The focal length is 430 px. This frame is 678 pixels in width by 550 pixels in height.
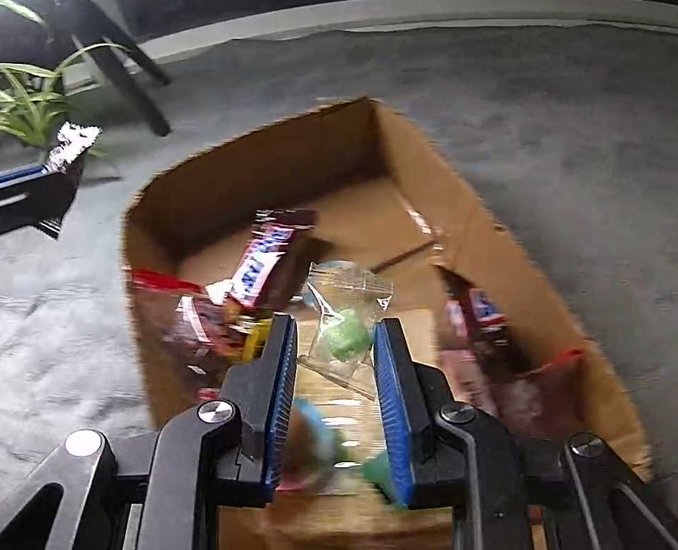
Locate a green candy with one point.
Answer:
(342, 335)

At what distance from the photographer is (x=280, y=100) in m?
0.357

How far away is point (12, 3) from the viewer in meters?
0.232

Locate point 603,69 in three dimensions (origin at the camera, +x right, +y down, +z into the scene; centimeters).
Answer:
(26.7, -19.5, 33.7)

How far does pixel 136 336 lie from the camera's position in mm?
182

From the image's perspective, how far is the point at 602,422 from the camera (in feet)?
0.509

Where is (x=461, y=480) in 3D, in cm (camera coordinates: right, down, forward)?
(2.2, 3.9, 7.2)

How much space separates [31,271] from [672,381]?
459 millimetres

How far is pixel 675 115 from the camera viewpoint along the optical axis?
29.4cm

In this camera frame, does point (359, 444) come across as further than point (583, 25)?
No

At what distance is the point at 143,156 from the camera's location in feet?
1.130

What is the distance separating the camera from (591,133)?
0.293m

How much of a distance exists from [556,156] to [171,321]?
0.919ft

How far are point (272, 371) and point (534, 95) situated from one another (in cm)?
34.0

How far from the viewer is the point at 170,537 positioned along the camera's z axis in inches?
2.05

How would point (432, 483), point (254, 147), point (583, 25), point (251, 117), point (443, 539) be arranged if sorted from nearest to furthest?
point (432, 483), point (443, 539), point (254, 147), point (251, 117), point (583, 25)

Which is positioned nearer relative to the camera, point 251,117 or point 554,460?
point 554,460

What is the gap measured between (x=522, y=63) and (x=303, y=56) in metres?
0.217
